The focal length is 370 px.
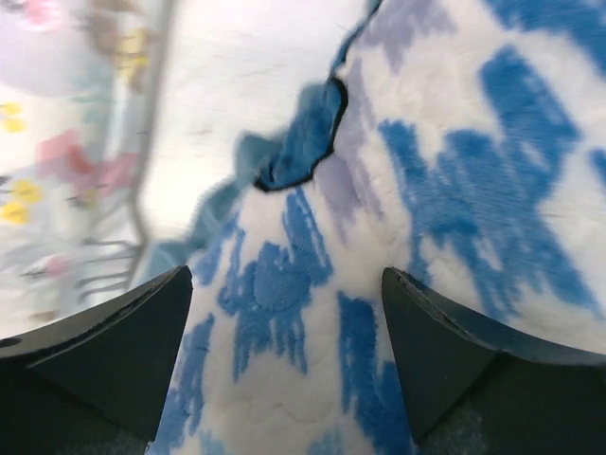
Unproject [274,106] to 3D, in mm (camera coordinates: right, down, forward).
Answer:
(-23, -107, 320)

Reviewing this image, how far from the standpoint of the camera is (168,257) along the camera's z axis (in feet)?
0.99

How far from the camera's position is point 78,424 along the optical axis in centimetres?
7.4

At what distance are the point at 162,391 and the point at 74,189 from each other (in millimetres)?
192

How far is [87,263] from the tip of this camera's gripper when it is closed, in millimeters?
201

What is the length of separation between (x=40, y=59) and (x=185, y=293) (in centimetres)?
20.0

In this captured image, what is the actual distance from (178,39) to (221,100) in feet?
0.20

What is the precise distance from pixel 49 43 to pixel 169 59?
0.10 meters

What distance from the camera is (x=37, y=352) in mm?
66

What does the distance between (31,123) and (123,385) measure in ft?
0.70

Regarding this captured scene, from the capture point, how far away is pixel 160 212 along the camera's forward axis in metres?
0.31

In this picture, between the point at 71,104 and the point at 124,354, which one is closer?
the point at 124,354

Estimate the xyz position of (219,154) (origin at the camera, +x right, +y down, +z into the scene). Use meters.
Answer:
(-0.069, -0.065, 0.314)

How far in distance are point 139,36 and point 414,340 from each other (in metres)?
0.31

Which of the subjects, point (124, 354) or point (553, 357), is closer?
point (553, 357)

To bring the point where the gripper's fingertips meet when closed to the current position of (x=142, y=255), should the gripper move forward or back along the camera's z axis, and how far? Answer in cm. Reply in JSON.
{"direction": "forward", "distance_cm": 15.5}

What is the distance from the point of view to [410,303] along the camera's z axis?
0.11 m

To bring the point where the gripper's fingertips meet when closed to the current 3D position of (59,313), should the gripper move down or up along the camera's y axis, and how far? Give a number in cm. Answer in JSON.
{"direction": "down", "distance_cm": 4.5}

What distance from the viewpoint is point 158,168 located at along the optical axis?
0.31 metres

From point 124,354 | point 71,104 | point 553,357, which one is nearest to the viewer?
point 553,357

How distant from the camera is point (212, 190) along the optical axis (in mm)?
312

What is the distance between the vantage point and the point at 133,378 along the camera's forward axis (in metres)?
0.10

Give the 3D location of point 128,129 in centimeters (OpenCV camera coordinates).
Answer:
(-13.7, -8.1, 29.4)

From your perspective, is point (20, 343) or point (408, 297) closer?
point (20, 343)

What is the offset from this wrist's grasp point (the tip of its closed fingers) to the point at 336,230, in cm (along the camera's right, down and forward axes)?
(2.0, -1.8, 0.8)

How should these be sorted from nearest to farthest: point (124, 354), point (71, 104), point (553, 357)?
point (553, 357)
point (124, 354)
point (71, 104)

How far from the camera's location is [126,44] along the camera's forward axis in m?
0.28
